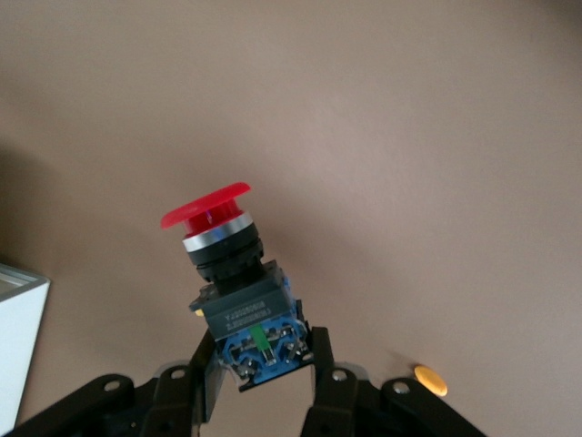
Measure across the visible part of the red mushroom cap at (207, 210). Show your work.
Physical size ~ 1.2 cm
Endpoints: (201, 198), (215, 226)
Size in the image = sqrt((215 - 201)**2 + (226 - 198)**2) = 31 px
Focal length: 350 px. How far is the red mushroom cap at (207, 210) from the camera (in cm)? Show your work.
Depth = focal length * physical size / size in the image = 350 * 1.2 / 31 = 13.5 cm
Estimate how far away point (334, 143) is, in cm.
38.3
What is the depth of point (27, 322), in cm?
39.9
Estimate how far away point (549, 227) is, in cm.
38.3
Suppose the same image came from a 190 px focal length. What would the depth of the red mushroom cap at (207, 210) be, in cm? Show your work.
Depth = focal length * physical size / size in the image = 190 * 1.2 / 31 = 7.4 cm
